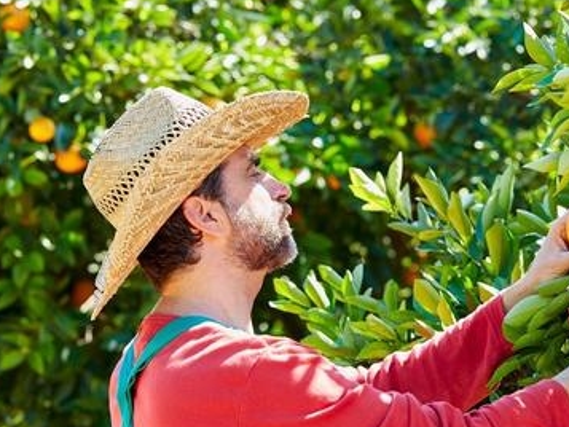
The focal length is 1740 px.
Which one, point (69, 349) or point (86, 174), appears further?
point (69, 349)

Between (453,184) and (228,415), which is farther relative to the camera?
(453,184)

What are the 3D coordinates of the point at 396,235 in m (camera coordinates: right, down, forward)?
(0.29, 0.06, 4.48)

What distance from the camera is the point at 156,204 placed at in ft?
7.41

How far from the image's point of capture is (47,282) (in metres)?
4.19

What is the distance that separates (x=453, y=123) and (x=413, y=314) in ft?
6.18

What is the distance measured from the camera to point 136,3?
4010 millimetres

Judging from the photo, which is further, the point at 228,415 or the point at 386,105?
the point at 386,105

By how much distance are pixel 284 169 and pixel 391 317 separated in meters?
1.50

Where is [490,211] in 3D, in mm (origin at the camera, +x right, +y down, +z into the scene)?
(299, -4, 2519)

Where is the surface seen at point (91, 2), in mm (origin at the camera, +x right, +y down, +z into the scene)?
(-434, -476, 3953)

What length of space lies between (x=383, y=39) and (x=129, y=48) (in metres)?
0.77

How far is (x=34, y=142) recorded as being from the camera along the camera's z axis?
3.97 m

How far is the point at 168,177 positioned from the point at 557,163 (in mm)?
502

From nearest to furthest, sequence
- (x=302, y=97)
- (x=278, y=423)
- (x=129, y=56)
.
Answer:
(x=278, y=423)
(x=302, y=97)
(x=129, y=56)

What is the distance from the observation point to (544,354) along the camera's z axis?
2.17 meters

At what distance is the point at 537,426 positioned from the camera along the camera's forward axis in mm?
1990

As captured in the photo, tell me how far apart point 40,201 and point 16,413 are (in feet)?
1.82

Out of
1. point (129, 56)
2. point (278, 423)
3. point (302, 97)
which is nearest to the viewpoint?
point (278, 423)

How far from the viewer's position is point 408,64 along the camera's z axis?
440 centimetres

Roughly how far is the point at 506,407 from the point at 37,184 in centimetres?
212

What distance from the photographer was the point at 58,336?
411cm

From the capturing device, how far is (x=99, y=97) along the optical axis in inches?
154
